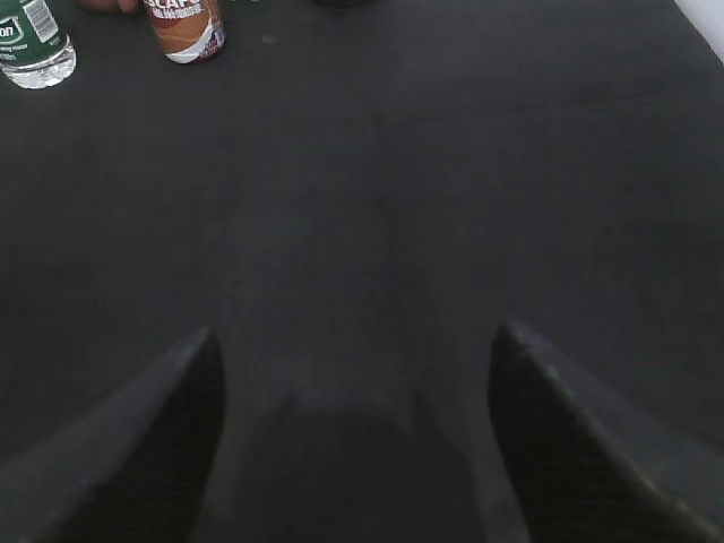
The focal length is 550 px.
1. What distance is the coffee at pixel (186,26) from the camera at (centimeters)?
around 37.8 cm
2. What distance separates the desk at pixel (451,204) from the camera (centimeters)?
around 32.2 cm
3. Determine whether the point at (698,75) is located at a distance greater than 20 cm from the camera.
yes
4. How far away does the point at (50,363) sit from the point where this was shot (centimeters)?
around 27.2 cm
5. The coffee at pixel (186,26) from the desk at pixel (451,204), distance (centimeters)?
around 21.9 cm
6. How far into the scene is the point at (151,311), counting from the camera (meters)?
around 0.288 m
